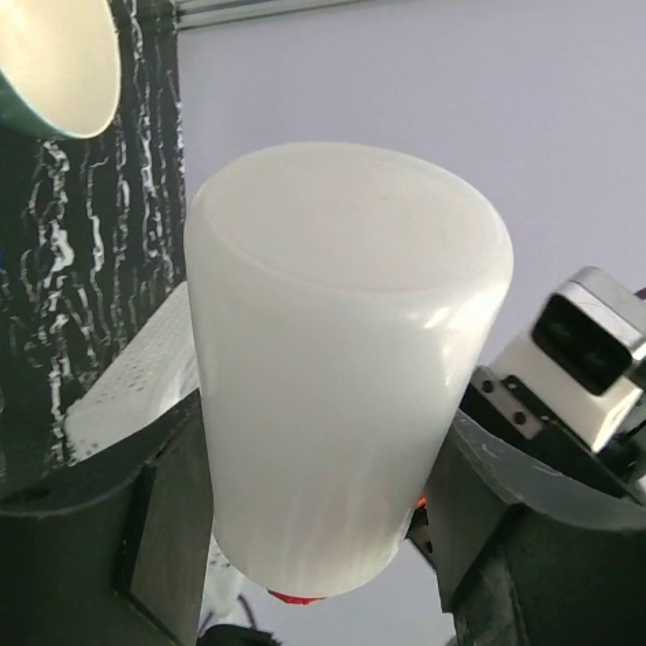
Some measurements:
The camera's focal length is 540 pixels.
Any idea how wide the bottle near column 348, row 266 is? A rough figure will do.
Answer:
5cm
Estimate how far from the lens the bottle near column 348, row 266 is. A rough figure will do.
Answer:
8cm
